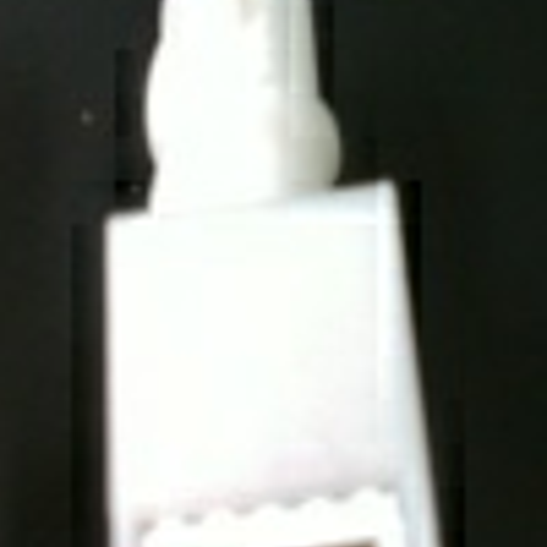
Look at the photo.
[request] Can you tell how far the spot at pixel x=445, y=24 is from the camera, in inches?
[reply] 5.3
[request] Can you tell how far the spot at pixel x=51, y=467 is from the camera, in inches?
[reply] 4.4
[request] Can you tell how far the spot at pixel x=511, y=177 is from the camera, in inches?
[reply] 5.0
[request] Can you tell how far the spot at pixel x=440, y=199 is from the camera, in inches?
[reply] 4.9
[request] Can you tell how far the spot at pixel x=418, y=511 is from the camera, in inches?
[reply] 3.3
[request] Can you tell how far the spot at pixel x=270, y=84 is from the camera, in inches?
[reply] 4.1
